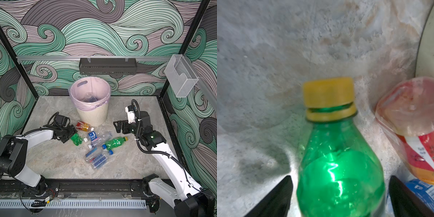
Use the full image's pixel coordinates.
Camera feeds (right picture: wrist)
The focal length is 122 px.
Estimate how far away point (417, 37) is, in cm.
13.3
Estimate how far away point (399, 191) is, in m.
0.080
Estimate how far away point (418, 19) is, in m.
0.128
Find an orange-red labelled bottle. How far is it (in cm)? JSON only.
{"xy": [433, 143], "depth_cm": 8.4}
